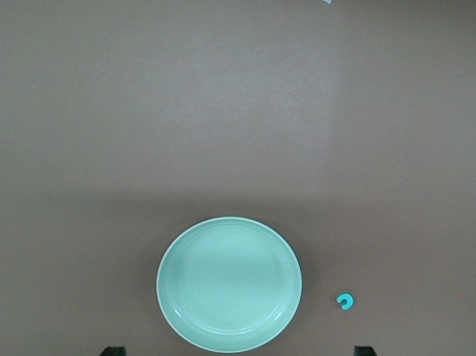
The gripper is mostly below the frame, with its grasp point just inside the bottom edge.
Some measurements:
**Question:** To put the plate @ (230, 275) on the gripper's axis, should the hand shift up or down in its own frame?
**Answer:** Move the gripper down.

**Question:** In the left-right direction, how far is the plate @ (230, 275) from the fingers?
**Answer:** It comes to 4.0 centimeters left.

